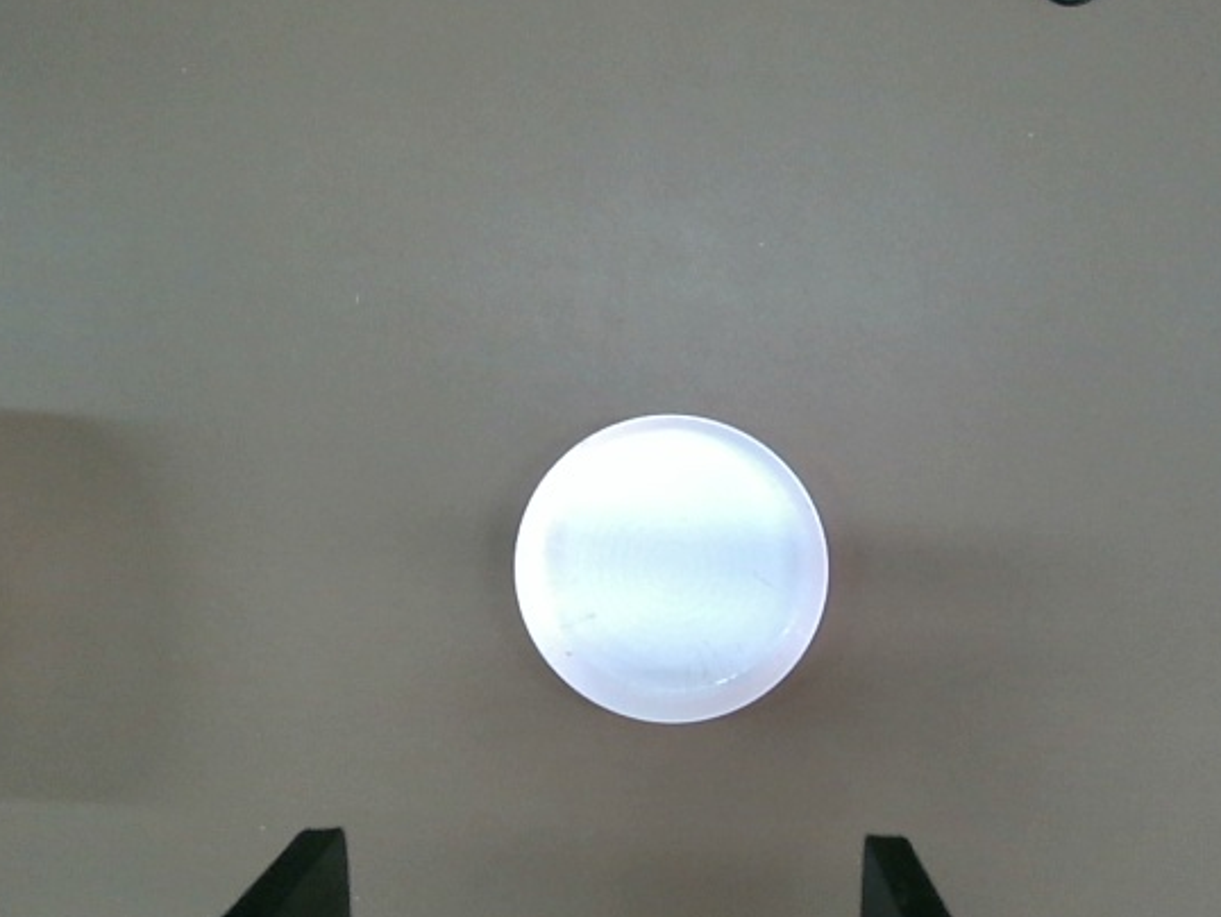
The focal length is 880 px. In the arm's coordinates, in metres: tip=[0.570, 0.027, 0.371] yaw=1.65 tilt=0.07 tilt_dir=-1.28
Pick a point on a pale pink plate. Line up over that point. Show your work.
Pale pink plate: at (670, 566)
Spot straight below the gripper: (686, 556)
Gap right in the image ≈ -0.010 m
Gap up in the image ≈ -0.006 m
Image right, in the arm's axes = (cos(yaw), sin(yaw)) = (cos(1.65), sin(1.65)) = (-0.079, 0.997)
Image up, in the arm's axes = (-sin(yaw), cos(yaw)) = (-0.997, -0.079)
Move = gap right × image right + gap up × image up = -0.010 × (-0.079, 0.997) + (-0.006) × (-0.997, -0.079) = (0.007, -0.009) m
Goal = tip + move = (0.570, 0.027) + (0.007, -0.009) = (0.577, 0.018) m
Length of the move = √(0.007² + (-0.009)²) = 0.011 m
Lined up before moving (within 0.02 m)? 0.011 < 0.02, so yes
